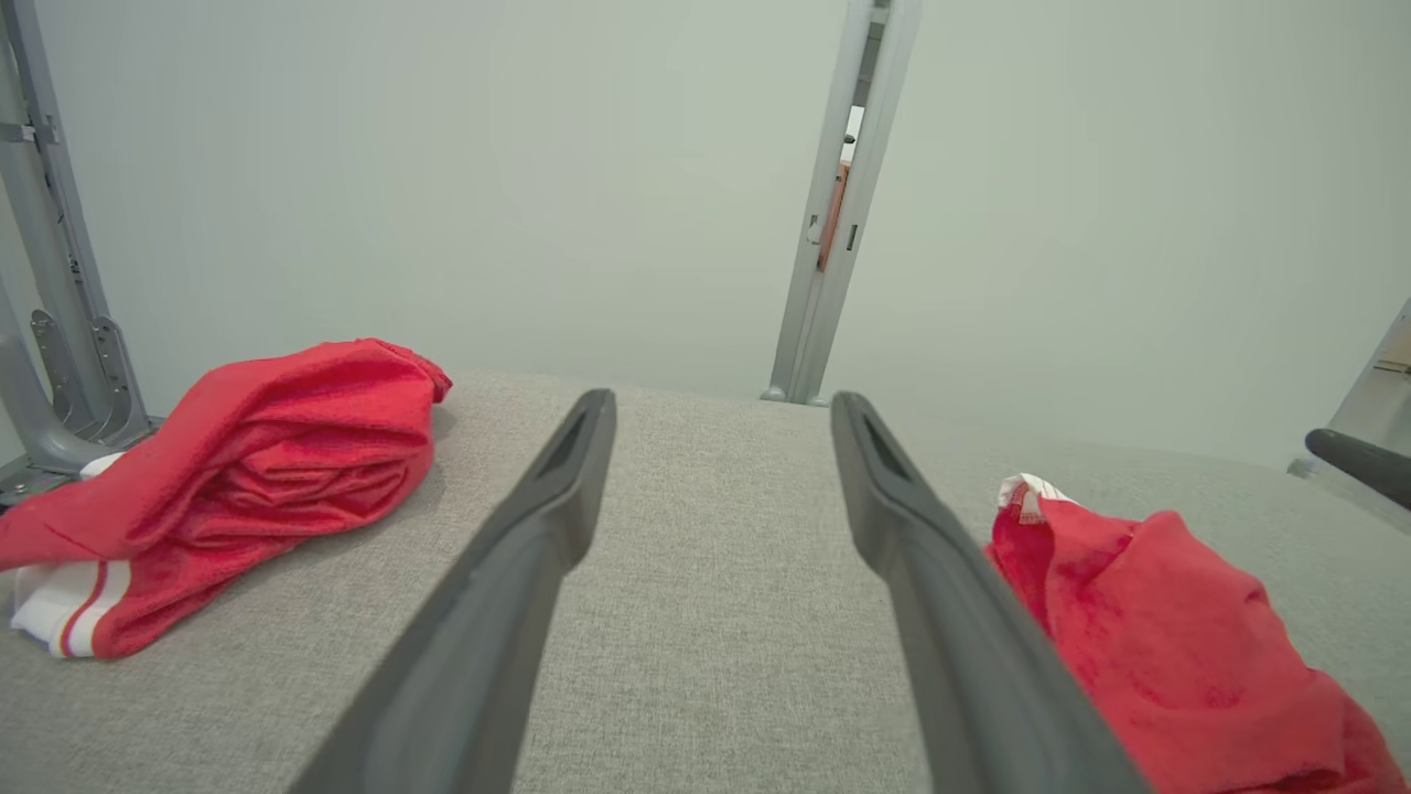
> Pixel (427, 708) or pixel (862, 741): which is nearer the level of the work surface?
Pixel (862, 741).
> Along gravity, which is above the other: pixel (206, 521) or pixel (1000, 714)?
Pixel (1000, 714).
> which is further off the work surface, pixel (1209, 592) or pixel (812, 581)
Pixel (1209, 592).
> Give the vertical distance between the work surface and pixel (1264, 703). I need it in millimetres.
About 24 millimeters.
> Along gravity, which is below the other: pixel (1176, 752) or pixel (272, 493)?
Pixel (1176, 752).
